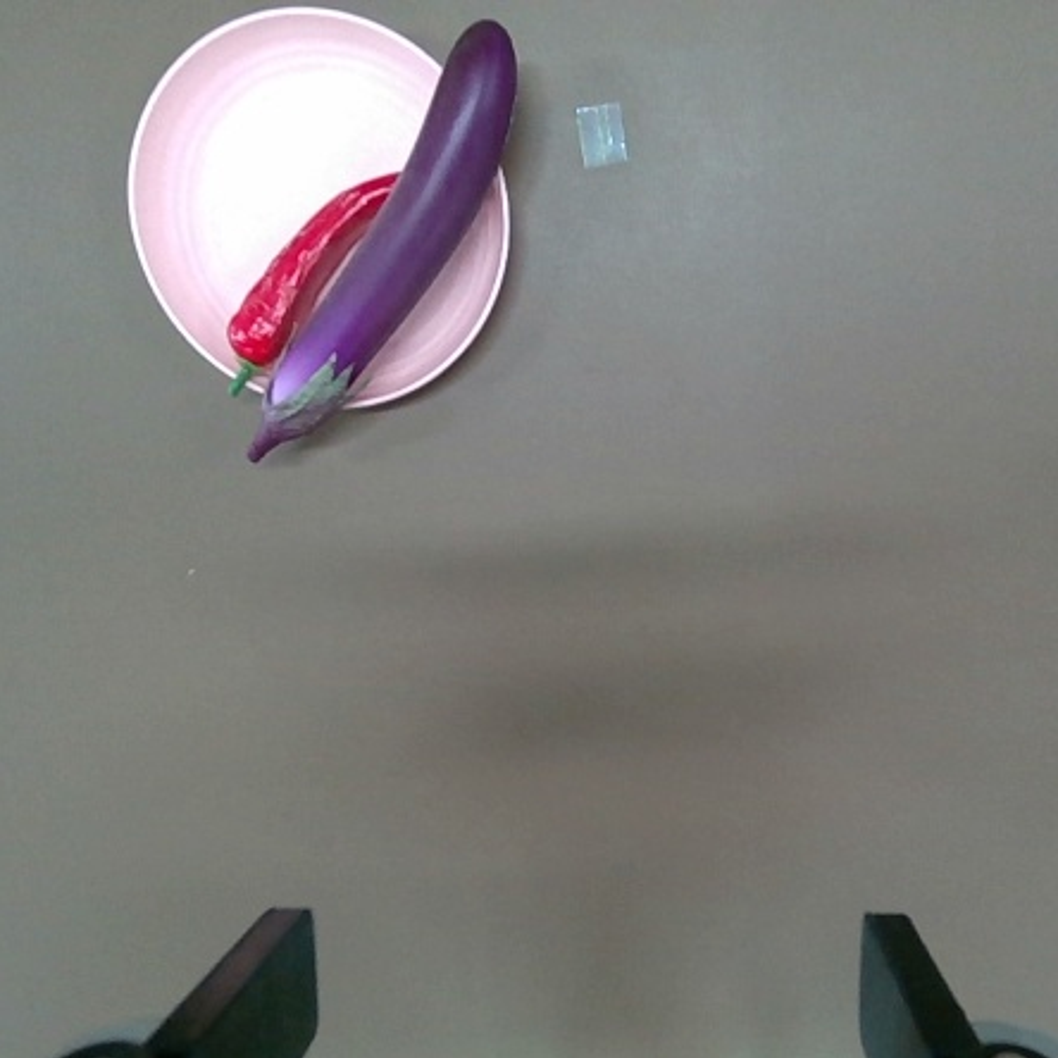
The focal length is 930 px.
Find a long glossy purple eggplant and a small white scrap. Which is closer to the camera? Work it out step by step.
Long glossy purple eggplant: at (434, 203), depth ≈ 45.1 cm
Small white scrap: at (604, 141), depth ≈ 50.0 cm
Depths: 45.1 < 50.0
Closer: long glossy purple eggplant
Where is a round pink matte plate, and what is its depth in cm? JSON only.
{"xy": [291, 106], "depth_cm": 48.6}
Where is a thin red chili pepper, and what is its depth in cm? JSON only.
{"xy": [287, 291], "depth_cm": 48.6}
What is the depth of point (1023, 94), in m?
0.497
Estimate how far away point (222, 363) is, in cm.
50.7
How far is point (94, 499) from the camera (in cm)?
54.4
